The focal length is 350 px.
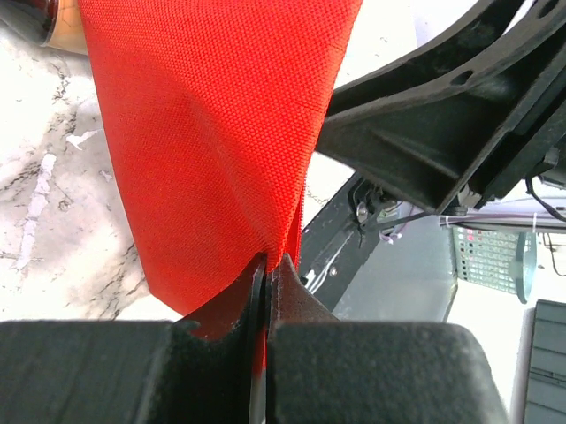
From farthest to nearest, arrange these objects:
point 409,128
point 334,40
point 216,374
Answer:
1. point 409,128
2. point 334,40
3. point 216,374

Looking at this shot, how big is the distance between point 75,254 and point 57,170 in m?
0.049

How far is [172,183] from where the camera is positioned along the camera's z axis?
149 millimetres

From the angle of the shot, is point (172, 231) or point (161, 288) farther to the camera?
point (161, 288)

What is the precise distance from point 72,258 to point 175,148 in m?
0.115

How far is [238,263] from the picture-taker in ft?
0.458

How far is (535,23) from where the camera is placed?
0.121 meters

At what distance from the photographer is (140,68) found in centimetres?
13.2

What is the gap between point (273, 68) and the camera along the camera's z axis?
10.5cm

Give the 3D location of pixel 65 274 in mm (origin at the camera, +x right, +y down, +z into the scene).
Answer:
(-128, 33, 199)

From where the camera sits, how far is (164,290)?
201 mm

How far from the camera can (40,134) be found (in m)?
0.185

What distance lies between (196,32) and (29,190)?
13.5cm

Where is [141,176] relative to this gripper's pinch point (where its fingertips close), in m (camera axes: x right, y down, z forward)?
(-0.060, -0.037, 0.012)

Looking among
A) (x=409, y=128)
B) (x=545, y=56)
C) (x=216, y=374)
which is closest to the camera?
(x=216, y=374)

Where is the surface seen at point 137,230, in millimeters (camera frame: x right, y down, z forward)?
(-81, 8, 188)

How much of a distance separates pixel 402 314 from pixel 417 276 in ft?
0.317

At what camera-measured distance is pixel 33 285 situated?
187mm

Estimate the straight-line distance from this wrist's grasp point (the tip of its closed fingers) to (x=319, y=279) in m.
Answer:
0.272

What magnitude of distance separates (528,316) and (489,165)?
2.730m

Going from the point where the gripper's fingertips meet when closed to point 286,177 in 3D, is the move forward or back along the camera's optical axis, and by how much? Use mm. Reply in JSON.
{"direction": "back", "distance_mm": 43}

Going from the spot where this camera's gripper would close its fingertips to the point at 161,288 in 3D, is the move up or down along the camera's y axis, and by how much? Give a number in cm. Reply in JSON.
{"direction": "down", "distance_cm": 2.4}

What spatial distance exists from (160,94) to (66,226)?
0.117 meters

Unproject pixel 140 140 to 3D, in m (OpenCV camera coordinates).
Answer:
(-0.063, -0.033, 0.149)

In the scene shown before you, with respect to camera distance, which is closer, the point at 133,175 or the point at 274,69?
the point at 274,69

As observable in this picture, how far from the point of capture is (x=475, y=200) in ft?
0.561

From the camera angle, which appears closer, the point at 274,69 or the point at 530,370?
the point at 274,69
